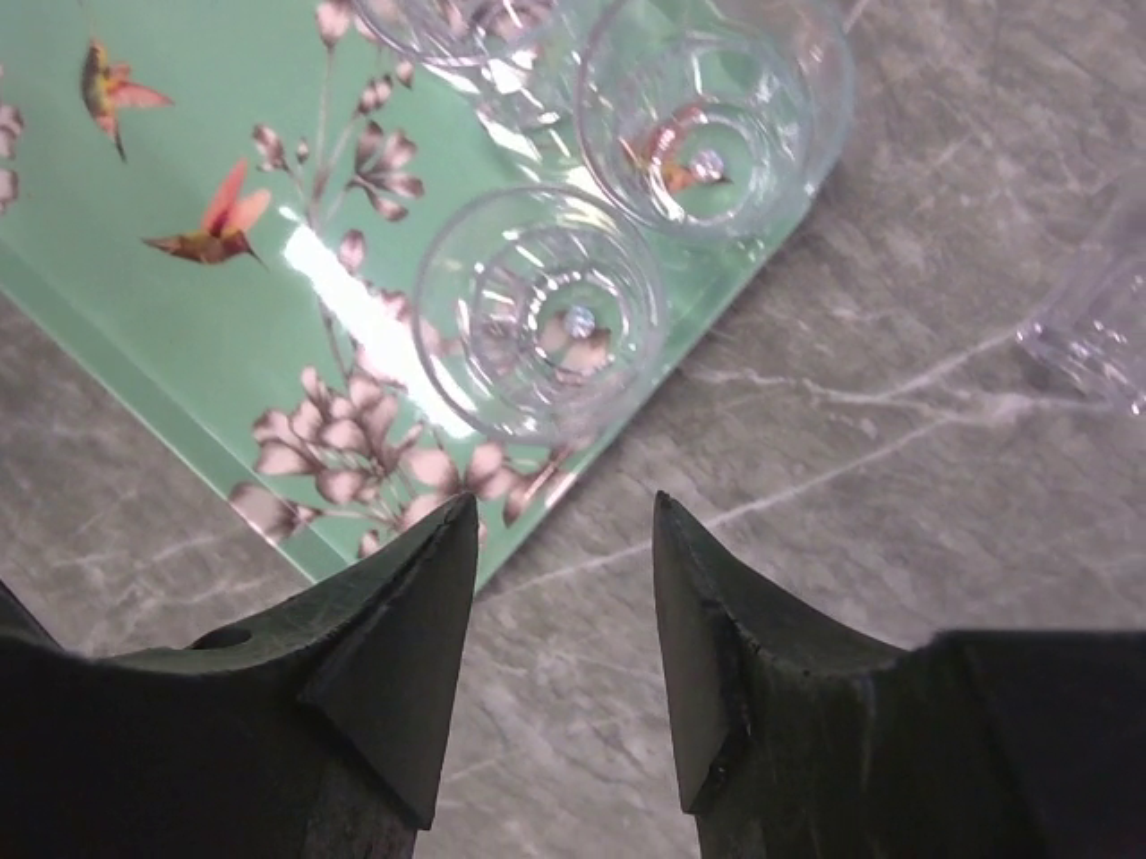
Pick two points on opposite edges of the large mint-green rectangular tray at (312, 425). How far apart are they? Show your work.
Actual size: about 21.7 cm
Edges: (133, 409), (441, 82)
Apparent size = sqrt((441 - 133)^2 + (409 - 82)^2) = 449 px
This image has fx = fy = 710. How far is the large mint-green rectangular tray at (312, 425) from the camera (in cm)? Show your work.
Depth = focal length * actual size / apparent size = 710 * 21.7 / 449 = 34.3 cm
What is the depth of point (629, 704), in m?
0.331
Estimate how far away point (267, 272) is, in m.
0.335
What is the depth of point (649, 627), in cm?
32.6
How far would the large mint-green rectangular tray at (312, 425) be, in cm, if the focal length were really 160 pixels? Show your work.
Depth = focal length * actual size / apparent size = 160 * 21.7 / 449 = 7.7 cm
